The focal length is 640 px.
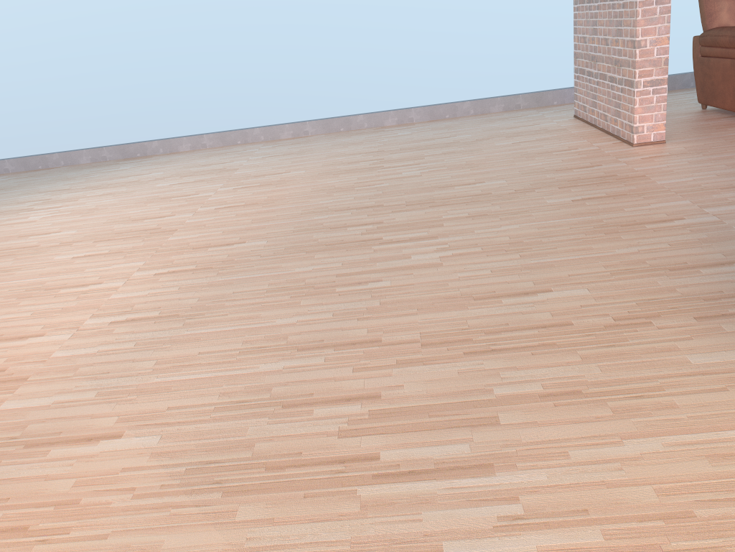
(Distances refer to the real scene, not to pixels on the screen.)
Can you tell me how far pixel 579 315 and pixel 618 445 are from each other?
2.20 ft

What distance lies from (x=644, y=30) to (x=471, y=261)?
230 centimetres

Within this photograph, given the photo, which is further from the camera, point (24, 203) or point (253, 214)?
point (24, 203)

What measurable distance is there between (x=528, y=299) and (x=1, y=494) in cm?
166

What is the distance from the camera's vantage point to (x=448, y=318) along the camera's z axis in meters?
2.15

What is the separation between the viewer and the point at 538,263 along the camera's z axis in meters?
2.50

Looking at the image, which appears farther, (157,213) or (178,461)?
(157,213)

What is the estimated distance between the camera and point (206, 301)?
101 inches

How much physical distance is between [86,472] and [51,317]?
1.23 meters

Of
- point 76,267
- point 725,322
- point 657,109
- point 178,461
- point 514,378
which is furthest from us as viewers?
point 657,109

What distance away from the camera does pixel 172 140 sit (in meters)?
6.44

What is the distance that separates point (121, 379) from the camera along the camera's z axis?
6.71 ft

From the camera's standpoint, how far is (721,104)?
4682 mm

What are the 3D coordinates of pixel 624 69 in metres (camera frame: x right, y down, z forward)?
(1.68, -1.35, 4.17)

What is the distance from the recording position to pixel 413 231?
10.1 feet

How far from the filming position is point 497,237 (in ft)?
9.35

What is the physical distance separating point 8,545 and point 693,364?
1.73 m

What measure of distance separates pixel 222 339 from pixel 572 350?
3.82 feet

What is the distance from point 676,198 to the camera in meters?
3.05

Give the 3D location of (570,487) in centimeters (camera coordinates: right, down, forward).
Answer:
(43, 44, 134)

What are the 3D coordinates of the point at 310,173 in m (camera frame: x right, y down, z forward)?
(-0.42, -0.75, 4.66)

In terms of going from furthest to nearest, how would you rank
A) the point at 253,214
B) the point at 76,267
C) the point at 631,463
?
the point at 253,214
the point at 76,267
the point at 631,463

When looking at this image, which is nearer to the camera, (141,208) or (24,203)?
(141,208)
